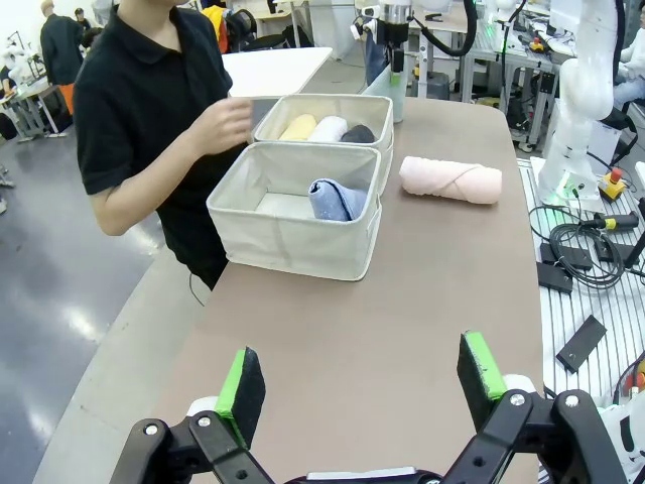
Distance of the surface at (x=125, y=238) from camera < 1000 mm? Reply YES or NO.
NO
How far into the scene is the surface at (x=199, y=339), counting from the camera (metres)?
0.595 m
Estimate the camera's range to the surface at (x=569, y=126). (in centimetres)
79.6 cm
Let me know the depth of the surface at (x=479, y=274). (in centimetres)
62.5 cm
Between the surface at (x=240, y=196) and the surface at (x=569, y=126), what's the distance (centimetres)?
87.7 cm
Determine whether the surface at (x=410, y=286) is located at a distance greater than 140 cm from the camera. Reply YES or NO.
NO
